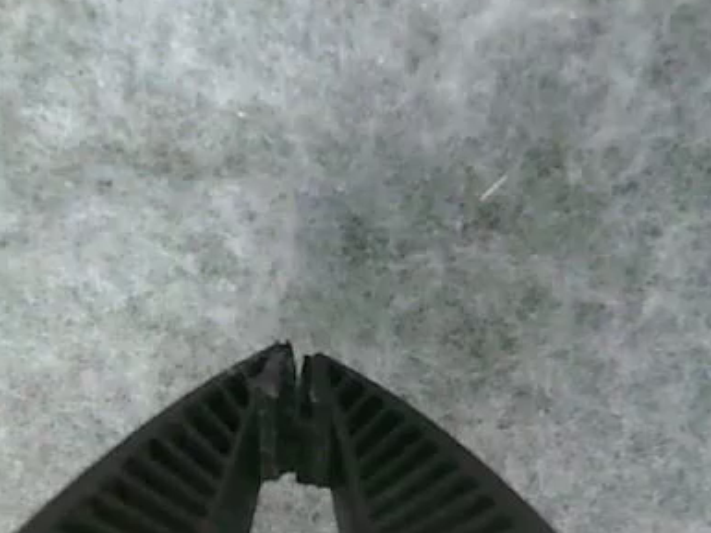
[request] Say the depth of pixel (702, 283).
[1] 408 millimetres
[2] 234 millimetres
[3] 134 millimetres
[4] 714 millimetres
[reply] [3]
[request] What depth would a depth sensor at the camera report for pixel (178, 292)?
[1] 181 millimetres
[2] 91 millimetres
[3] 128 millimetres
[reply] [3]
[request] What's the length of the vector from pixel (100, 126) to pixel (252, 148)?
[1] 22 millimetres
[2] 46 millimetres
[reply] [1]
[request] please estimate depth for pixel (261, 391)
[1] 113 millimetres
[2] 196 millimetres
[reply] [1]
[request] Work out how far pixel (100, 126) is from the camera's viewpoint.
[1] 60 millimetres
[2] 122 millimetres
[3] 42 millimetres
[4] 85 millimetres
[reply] [2]
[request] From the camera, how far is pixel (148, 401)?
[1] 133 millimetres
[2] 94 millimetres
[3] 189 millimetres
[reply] [1]
